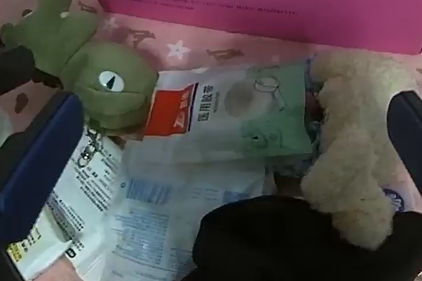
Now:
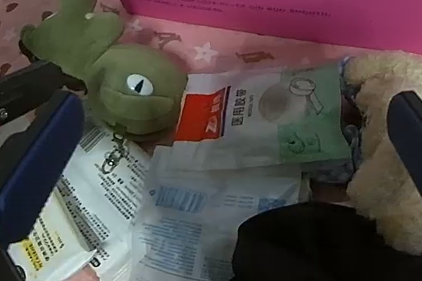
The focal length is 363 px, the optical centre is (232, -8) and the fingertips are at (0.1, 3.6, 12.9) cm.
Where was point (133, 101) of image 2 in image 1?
[105, 96]
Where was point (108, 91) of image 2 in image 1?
[81, 87]
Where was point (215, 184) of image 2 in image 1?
[183, 177]
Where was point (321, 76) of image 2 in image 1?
[286, 73]
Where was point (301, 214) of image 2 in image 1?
[260, 207]
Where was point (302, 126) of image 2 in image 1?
[266, 122]
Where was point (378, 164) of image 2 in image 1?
[330, 160]
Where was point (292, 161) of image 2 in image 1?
[255, 156]
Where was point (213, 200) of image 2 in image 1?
[180, 192]
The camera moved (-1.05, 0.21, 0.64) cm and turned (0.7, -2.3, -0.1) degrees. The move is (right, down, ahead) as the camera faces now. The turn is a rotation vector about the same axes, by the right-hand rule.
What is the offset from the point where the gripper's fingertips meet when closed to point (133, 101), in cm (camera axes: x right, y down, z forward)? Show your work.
In image 1: (105, 96)
Lens distortion: too large to triangulate
Estimated depth: about 19.4 cm
Right of the camera: about -5.7 cm
Down from the camera: about 6.2 cm
Offset = (right, down, depth) - fingertips = (-5.7, 6.2, 19.4) - (0.1, 3.6, 12.9) = (-5.8, 2.6, 6.5) cm
Is that point where the fingertips would close? no
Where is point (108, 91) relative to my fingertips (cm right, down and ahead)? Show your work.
In image 1: (81, 87)
Lens distortion: too large to triangulate
Estimated depth: about 19.5 cm
Right of the camera: about -7.2 cm
Down from the camera: about 5.7 cm
Offset = (right, down, depth) - fingertips = (-7.2, 5.7, 19.5) - (0.1, 3.6, 12.9) = (-7.3, 2.1, 6.6) cm
Is that point where the fingertips would close? no
